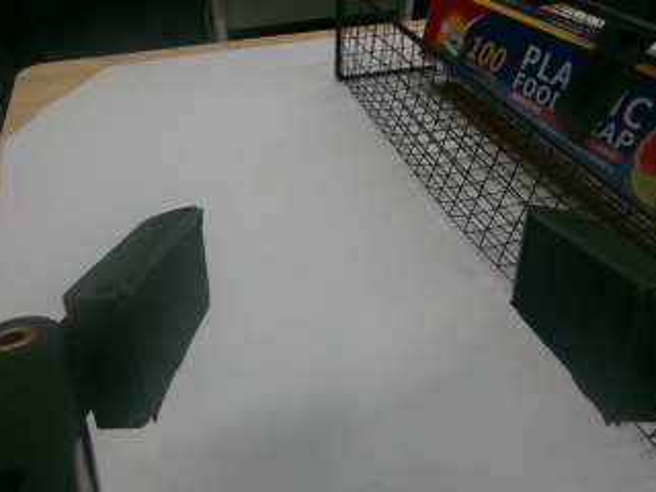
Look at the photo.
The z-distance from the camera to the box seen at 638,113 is 20.9 centimeters.
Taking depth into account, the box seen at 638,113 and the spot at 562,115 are 3.4 centimeters apart.
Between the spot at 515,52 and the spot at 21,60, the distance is 148.9 centimeters.
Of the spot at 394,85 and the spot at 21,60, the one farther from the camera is the spot at 21,60.
